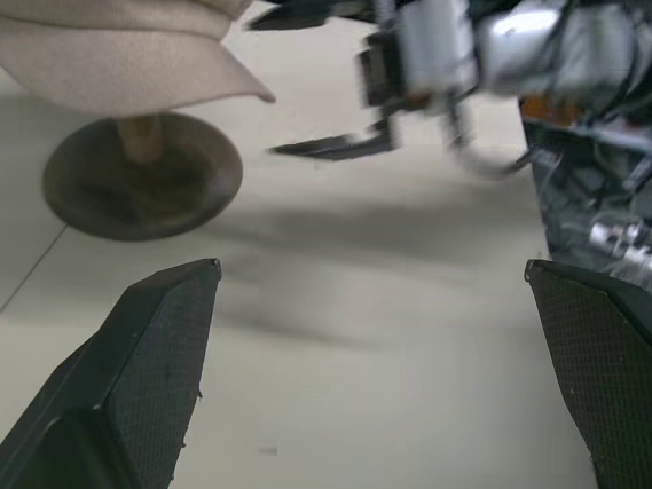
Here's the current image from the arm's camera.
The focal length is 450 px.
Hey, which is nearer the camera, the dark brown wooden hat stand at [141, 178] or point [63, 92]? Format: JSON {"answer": "point [63, 92]"}
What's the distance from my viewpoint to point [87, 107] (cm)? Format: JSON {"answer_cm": 23.1}
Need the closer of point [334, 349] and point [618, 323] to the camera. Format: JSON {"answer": "point [618, 323]"}
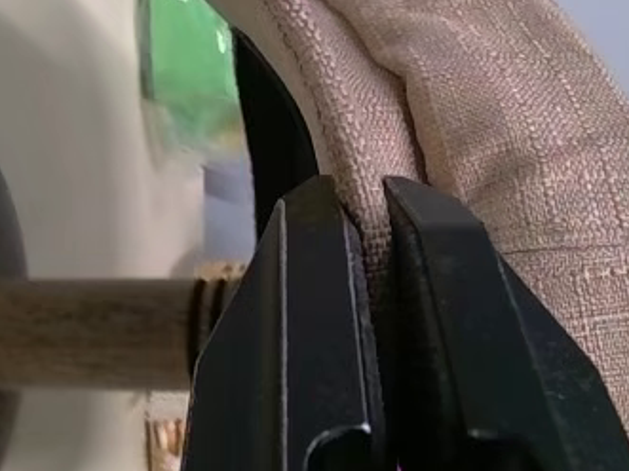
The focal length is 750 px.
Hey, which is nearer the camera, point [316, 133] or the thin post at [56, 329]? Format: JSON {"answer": "point [316, 133]"}
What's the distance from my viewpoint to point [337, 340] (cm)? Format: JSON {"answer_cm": 6.5}
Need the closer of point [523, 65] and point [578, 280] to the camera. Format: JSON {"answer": "point [578, 280]"}
